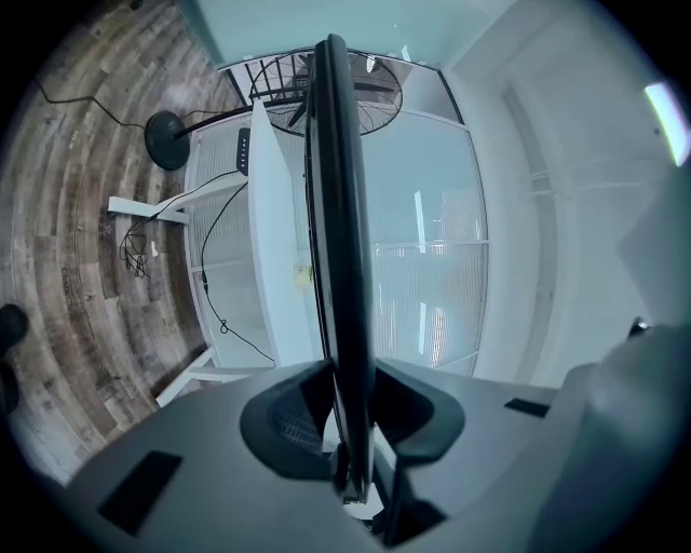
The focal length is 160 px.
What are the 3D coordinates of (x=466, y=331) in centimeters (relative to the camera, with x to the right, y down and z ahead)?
(107.9, 46.4, 123.3)

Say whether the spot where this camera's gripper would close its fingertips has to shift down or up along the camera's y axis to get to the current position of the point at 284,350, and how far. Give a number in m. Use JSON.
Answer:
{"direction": "down", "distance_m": 0.159}

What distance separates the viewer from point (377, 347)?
43.14 inches

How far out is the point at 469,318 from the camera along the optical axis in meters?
1.215

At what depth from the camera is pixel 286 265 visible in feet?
2.085

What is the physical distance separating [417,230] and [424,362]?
1044mm

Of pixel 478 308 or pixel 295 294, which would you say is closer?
pixel 295 294

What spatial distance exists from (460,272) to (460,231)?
320 mm

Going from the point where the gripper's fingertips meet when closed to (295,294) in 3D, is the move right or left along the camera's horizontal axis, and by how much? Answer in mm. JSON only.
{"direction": "left", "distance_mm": 250}

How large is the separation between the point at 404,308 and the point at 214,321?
1.323m

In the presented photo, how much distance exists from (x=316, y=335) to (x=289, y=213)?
29.58 inches

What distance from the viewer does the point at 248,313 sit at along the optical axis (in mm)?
955

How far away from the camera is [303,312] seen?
94.0 centimetres

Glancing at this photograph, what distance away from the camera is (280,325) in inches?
17.70

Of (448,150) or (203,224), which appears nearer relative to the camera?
(203,224)

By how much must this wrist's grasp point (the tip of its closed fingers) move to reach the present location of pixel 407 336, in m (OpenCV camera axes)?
(0.441, 0.368, 1.014)

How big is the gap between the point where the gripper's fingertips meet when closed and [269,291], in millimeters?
355

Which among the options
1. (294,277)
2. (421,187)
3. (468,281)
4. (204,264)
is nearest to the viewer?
(294,277)

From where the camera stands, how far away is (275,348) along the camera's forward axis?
15.19 inches

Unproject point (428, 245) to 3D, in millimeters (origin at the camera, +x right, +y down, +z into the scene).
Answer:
(566, -234, 1052)

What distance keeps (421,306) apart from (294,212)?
1059 millimetres

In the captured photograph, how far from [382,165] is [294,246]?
2.539 ft

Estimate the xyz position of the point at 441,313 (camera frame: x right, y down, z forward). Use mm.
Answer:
(733, 268, 1150)

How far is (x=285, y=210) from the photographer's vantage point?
680mm

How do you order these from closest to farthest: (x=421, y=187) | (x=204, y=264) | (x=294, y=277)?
(x=294, y=277), (x=204, y=264), (x=421, y=187)

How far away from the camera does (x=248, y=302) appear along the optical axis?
945 millimetres

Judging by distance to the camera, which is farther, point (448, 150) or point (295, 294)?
point (448, 150)
